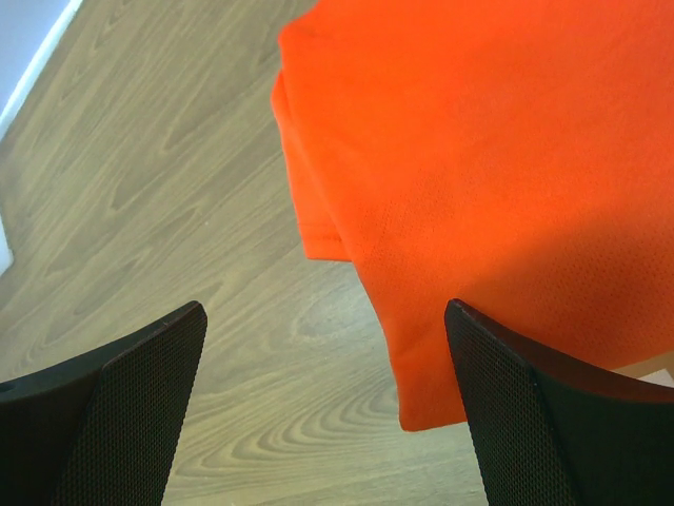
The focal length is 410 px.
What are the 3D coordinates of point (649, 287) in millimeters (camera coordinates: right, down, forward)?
(95, 10, 126)

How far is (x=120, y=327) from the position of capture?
443 mm

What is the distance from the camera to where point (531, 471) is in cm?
8.3

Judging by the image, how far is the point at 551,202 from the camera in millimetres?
141

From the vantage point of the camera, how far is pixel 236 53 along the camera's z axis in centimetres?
33.4

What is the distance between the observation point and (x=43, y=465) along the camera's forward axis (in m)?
0.07

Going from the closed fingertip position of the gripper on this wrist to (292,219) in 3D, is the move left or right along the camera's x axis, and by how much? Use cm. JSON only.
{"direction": "left", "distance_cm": 2.9}

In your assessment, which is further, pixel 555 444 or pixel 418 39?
pixel 418 39

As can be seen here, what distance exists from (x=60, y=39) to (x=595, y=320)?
0.62 metres

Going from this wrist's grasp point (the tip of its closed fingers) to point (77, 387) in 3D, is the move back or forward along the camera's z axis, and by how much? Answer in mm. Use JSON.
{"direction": "back", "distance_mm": 71}

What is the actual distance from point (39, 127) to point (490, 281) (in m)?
0.62

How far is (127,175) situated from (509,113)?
1.290ft

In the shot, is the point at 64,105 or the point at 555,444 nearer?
the point at 555,444

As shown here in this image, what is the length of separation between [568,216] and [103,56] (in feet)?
1.63

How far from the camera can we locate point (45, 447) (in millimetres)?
69

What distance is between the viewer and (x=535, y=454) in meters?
0.08

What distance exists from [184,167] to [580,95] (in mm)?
324

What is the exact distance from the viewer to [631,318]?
0.13 m

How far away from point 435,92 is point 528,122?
0.128 ft

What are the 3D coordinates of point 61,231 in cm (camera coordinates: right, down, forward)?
(-34.7, -3.0, 51.0)

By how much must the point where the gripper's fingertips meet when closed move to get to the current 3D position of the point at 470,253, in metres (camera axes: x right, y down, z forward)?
(0.054, -0.020, 0.004)

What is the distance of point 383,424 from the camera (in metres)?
0.27

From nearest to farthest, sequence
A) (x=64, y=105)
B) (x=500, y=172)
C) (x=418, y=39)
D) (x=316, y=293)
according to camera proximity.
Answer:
(x=500, y=172) < (x=418, y=39) < (x=316, y=293) < (x=64, y=105)

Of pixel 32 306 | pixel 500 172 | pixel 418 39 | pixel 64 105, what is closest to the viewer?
pixel 500 172

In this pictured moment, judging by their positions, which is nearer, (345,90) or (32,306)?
(345,90)

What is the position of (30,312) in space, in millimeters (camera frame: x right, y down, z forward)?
(-432, 80, 569)

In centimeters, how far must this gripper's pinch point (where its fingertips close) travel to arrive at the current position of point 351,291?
13.4
